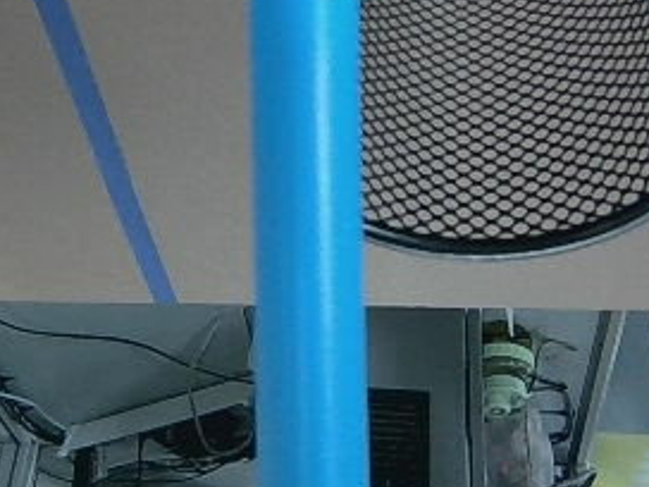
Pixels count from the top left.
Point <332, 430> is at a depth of 5.4 in.
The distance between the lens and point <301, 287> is 5.4 in.
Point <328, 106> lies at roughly 5.4 in from the camera.
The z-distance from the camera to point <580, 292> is 18.0 in.
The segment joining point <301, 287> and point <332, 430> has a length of 0.7 in.
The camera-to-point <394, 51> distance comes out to 11.0 in.
